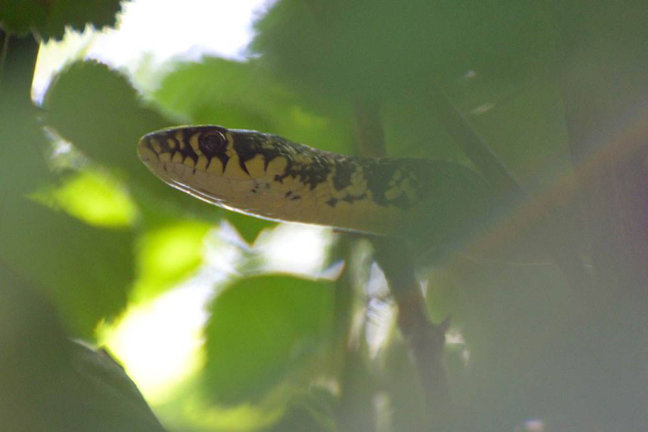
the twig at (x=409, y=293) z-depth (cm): 17.3
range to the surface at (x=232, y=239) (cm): 21.8
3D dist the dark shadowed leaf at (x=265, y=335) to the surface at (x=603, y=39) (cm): 11.6
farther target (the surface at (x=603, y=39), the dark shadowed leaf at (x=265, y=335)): dark shadowed leaf at (x=265, y=335)
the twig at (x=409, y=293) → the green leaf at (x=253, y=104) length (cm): 6.2
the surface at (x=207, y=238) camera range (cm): 21.4
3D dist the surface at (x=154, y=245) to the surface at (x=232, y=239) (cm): 2.5
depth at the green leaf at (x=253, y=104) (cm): 19.2
